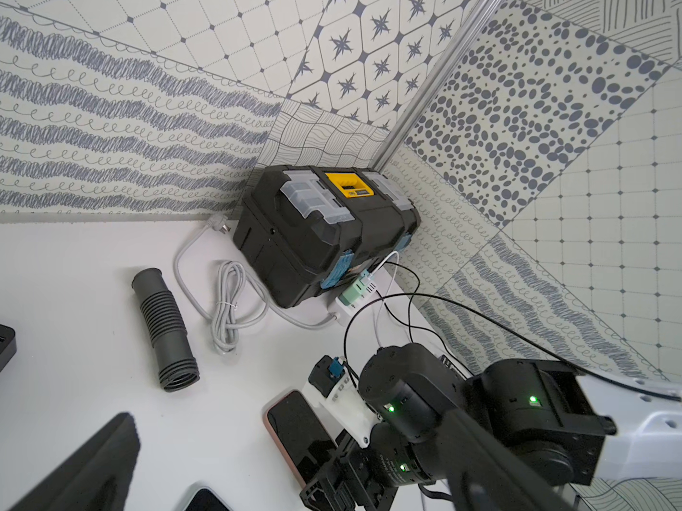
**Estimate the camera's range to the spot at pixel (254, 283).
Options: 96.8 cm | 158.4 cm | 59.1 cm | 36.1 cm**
59.1 cm

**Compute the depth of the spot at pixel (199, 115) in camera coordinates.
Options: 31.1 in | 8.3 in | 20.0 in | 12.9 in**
20.0 in

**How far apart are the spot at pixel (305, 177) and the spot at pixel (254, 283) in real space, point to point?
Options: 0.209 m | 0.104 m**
0.209 m

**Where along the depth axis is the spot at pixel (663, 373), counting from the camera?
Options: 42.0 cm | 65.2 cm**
65.2 cm

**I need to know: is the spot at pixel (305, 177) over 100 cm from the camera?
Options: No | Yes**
No

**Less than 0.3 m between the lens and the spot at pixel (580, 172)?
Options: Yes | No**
No

